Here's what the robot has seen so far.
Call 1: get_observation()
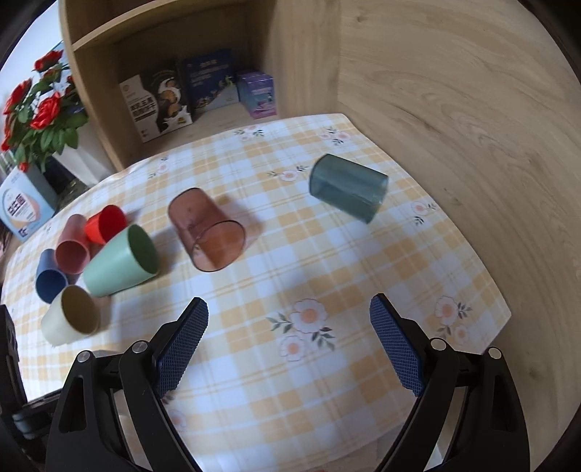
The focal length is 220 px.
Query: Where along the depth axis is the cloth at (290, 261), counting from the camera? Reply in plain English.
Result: Maybe 0.267 m.
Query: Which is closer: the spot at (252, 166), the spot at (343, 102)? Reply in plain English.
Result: The spot at (252, 166) is the nearer one.
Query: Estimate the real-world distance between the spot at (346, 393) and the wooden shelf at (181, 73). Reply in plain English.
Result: Roughly 0.789 m in a straight line.
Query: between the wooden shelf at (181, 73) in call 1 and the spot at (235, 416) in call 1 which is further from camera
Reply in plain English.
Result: The wooden shelf at (181, 73) in call 1 is further.
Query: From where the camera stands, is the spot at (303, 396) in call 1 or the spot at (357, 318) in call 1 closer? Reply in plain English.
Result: The spot at (303, 396) in call 1 is closest.
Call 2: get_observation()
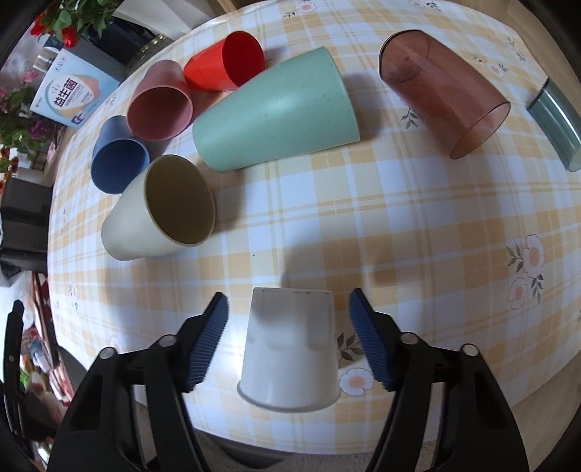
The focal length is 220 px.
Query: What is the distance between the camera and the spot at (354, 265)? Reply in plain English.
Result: Estimated at 0.150 m.
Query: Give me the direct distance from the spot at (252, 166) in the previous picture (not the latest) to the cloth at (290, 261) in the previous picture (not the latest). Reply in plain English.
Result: About 0.206 m, straight-line.
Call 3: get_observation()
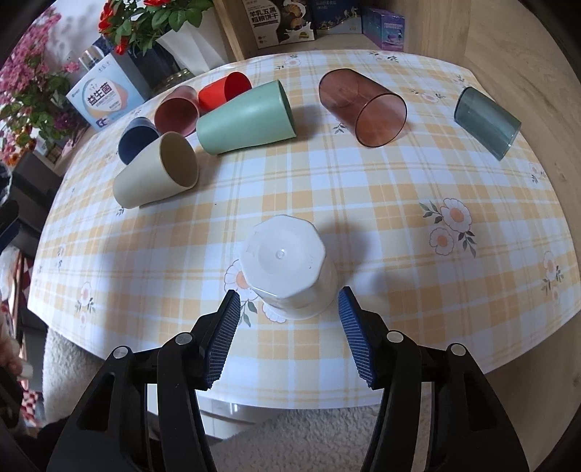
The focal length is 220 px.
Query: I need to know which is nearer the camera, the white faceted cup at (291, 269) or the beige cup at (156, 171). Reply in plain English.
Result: The white faceted cup, by the look of it.
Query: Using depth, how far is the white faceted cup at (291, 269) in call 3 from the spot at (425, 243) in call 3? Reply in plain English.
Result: Around 0.134 m, point to point.
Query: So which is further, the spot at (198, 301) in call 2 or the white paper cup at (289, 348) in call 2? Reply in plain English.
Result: I'd go with the spot at (198, 301) in call 2.
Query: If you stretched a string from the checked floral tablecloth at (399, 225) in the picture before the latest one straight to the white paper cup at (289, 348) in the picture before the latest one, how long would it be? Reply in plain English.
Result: approx 0.109 m
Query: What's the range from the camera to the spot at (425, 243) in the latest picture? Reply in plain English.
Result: Maybe 0.173 m.
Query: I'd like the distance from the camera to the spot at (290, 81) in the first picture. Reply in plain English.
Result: The camera is 0.401 m from the spot at (290, 81) in the first picture.
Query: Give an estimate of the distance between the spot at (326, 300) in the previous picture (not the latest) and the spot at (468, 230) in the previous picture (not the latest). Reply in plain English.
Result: Roughly 0.122 m in a straight line.
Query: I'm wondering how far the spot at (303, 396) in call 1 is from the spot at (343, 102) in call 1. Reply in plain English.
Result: Close to 0.570 m.
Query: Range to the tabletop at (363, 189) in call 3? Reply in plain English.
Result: That's 0.206 m.
